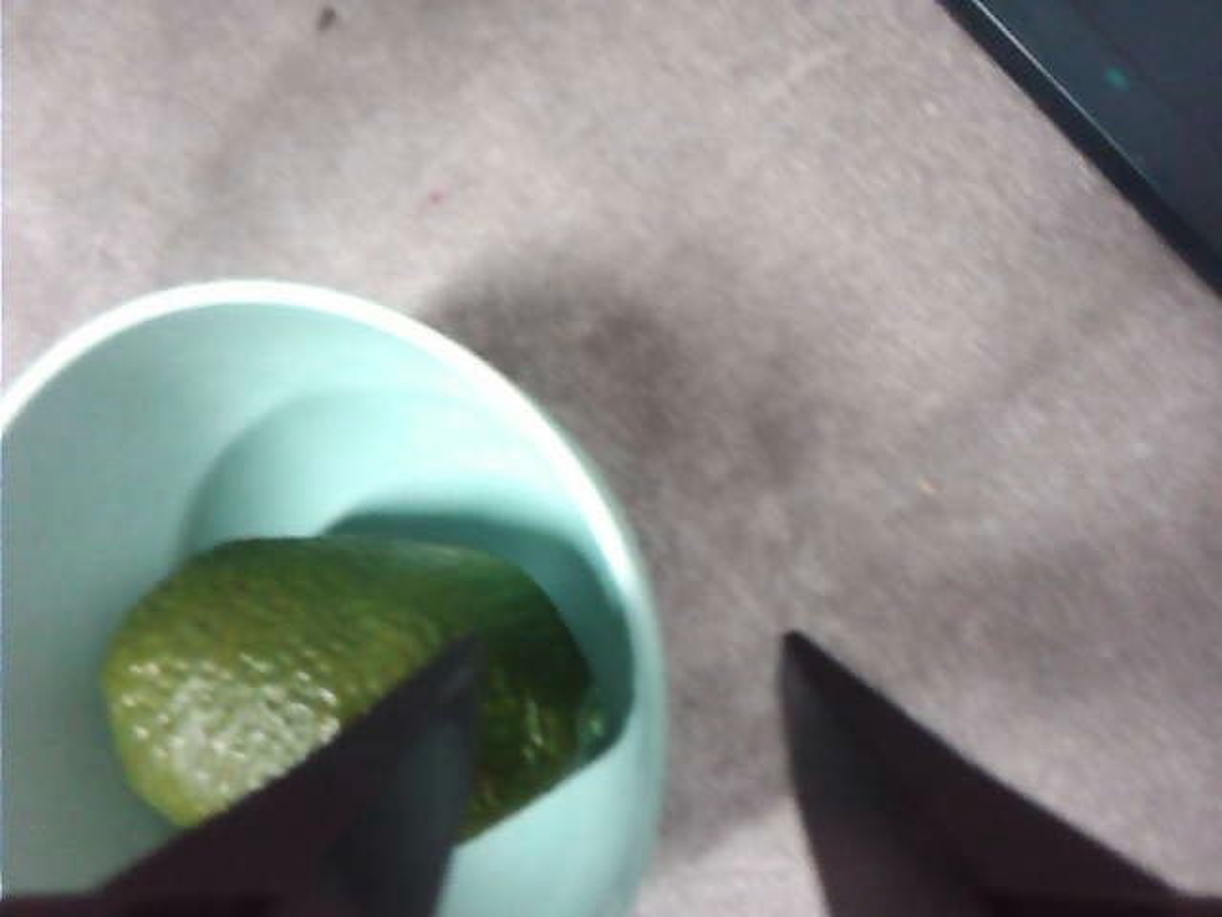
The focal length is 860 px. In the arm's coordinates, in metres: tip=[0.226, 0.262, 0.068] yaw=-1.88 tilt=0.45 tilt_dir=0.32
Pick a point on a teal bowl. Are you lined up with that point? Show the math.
Teal bowl: at (205, 415)
Spot straight below the gripper: (691, 609)
Gap right in the picture ≈ -0.076 m
Gap up in the picture ≈ 0.035 m
Picture right, in the arm's axes = (cos(yaw), sin(yaw)) = (cos(-1.88), sin(-1.88)) = (-0.304, -0.953)
Picture up, in the arm's axes = (-sin(yaw), cos(yaw)) = (0.953, -0.304)
Move = gap right * picture right + gap up * picture up = -0.076 * (-0.304, -0.953) + 0.035 * (0.953, -0.304) = (0.056, 0.062) m
New position = tip + move = (0.226, 0.262) + (0.056, 0.062) = (0.282, 0.324) m
Distance to move = sqrt(0.056^2 + 0.062^2) = 0.084 m
Lined up (within 0.02 m)? 0.084 >= 0.02, so no
